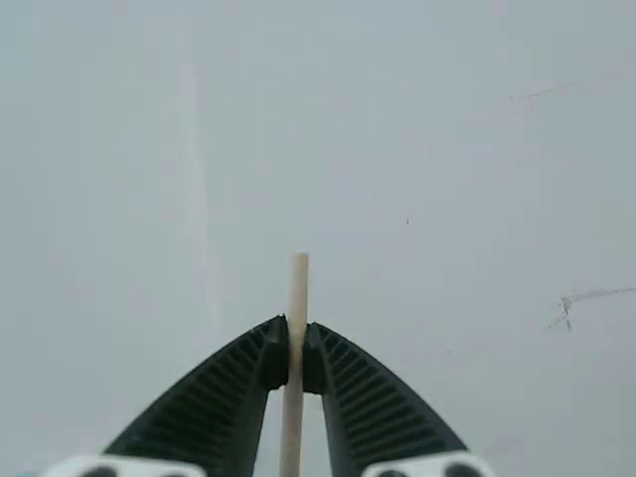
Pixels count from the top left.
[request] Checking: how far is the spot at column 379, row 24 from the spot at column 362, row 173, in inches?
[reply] 3.8 inches
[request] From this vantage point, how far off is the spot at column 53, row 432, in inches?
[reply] 12.6 inches
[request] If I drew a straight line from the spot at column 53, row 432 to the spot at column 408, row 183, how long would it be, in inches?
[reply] 12.0 inches
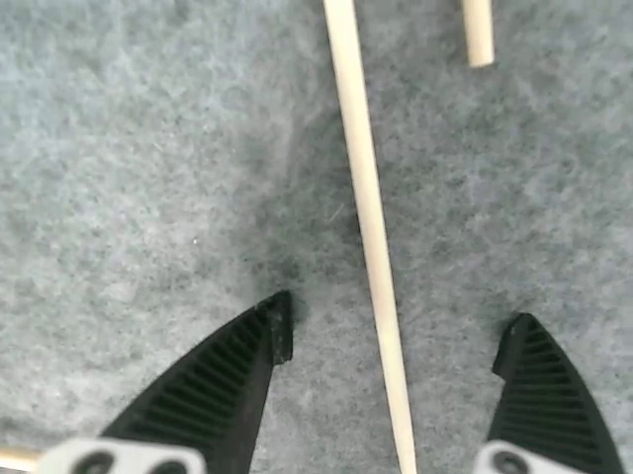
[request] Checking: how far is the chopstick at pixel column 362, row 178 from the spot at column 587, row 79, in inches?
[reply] 2.0 inches
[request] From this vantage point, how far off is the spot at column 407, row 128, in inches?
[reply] 3.9 inches
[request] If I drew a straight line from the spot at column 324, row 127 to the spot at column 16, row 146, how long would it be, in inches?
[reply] 2.9 inches
